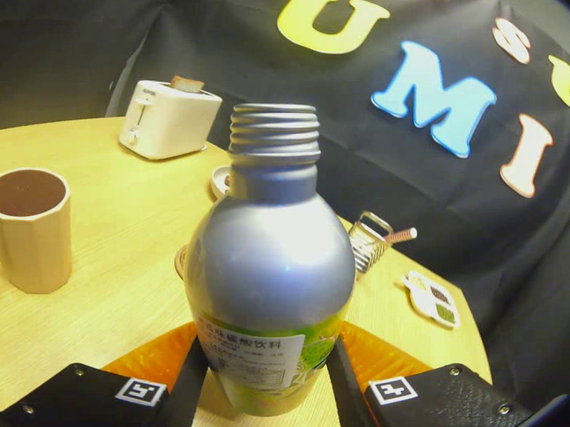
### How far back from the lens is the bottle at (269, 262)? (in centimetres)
around 7.4 cm

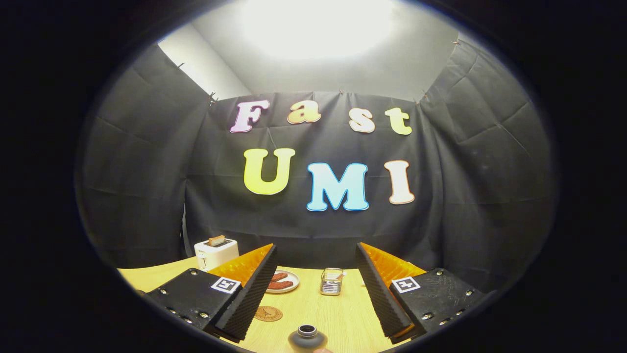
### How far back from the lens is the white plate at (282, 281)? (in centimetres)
around 52.8 cm

